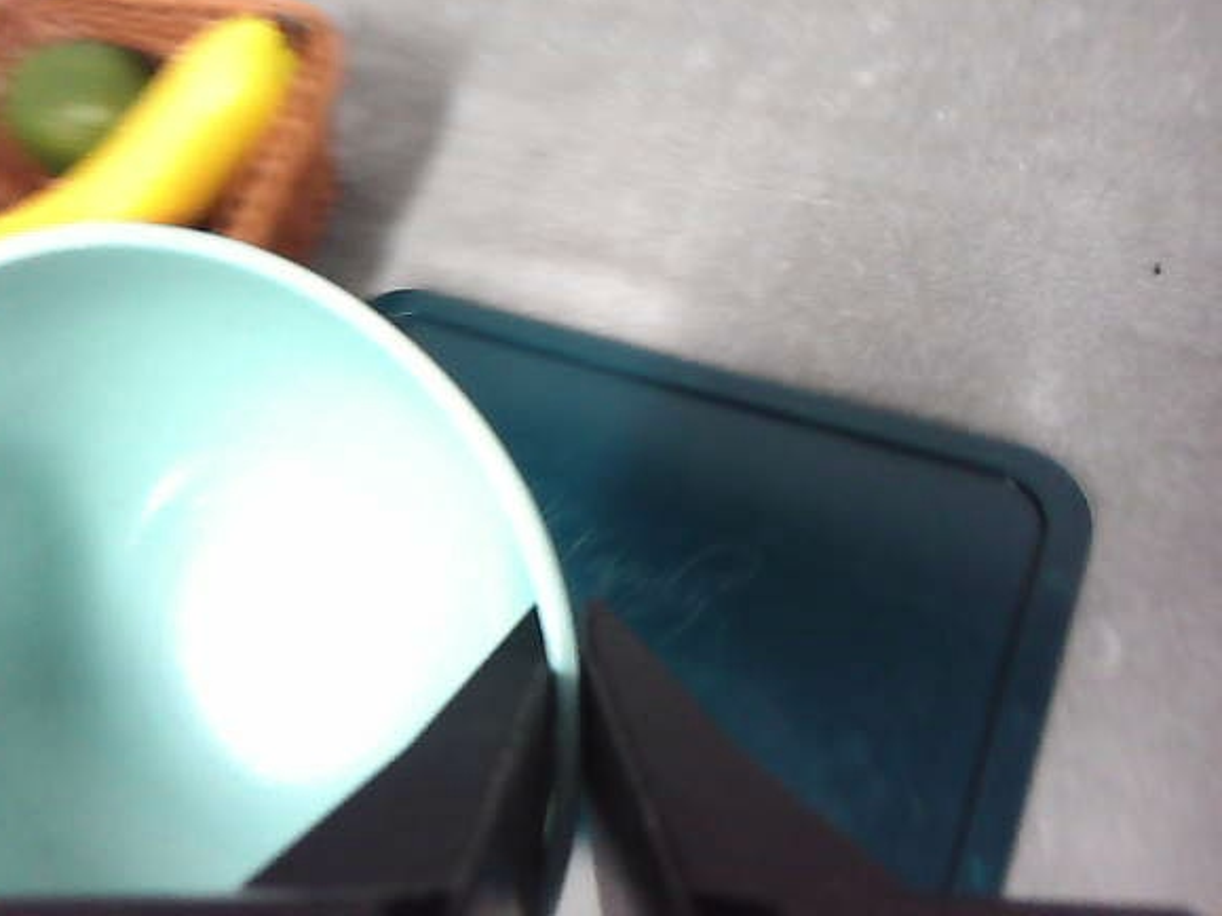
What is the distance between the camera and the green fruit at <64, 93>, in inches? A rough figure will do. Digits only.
15
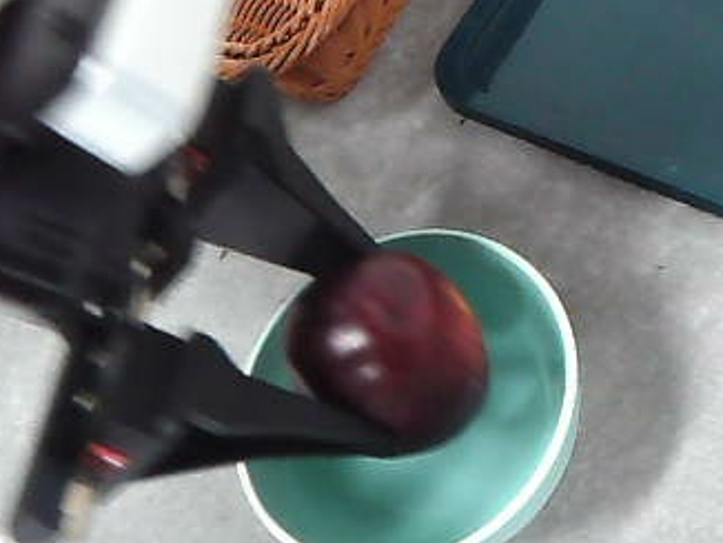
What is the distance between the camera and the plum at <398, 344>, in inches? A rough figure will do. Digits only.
11
